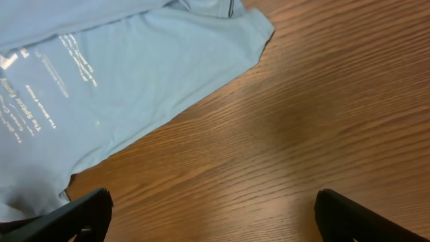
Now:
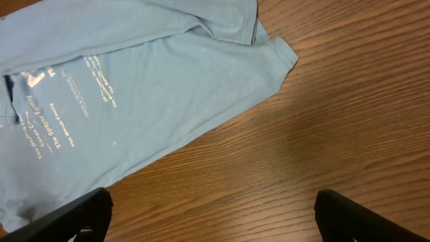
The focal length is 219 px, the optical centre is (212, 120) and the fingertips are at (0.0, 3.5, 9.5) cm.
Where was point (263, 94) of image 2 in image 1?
[242, 67]
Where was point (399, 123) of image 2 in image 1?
[368, 90]
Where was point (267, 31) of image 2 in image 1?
[244, 3]
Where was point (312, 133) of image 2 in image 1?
[289, 103]
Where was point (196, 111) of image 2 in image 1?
[178, 87]
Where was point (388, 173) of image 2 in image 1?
[359, 138]
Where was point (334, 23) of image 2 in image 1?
out of view
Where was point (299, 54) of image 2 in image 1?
[275, 26]
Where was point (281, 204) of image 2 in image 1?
[263, 173]
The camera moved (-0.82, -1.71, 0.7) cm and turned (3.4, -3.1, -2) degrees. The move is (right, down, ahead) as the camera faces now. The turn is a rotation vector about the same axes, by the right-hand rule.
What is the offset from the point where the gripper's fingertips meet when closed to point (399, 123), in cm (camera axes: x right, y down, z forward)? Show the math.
Same point in image 1: (368, 90)
Lens distortion: small
Without the rotation = (368, 90) rotated by (-3.4, 3.1, 2) degrees = (386, 108)
Shift in y = 108 − 123 = -15 px
Pixels from centre = 108 − 120 = -12 px
Depth = (focal length × move down − pixels from centre × move ahead) / shift = (219 × (-1.71) − (-12) × 0.7) / (-15) = (-374.49 − (-8.4)) / (-15) = -366.09 / (-15) = 24.4 cm
Right of the camera ≈ 21.1 cm
Down from the camera ≈ 0.4 cm
From the fingertips = (right, down, depth) − fingertips = (21.1, 0.4, 24.4) − (0.0, 3.5, 9.5) = (21.1, -3.1, 14.9) cm
Between the fingers? no
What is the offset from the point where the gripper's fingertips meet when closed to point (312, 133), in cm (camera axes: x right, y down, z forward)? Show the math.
Same point in image 1: (289, 103)
Lens distortion: small
Without the rotation = (289, 103) rotated by (-3.4, 3.1, 2) degrees = (303, 119)
Shift in y = 119 − 133 = -14 px
Pixels from centre = 119 − 120 = -1 px
Depth = (focal length × move down − pixels from centre × move ahead) / shift = (219 × (-1.71) − (-1) × 0.7) / (-14) = (-374.49 − (-0.7)) / (-14) = -373.79 / (-14) = 26.7 cm
Right of the camera = (x − centre x) × depth / focal length = (312 − 212) × 26.7 / 219 = 12.2 cm
Down from the camera = (y − centre y) × depth / focal length = (133 − 120) × 26.7 / 219 = 1.6 cm
From the fingertips = (right, down, depth) − fingertips = (12.2, 1.6, 26.7) − (0.0, 3.5, 9.5) = (12.2, -1.9, 17.2) cm
Between the fingers? no
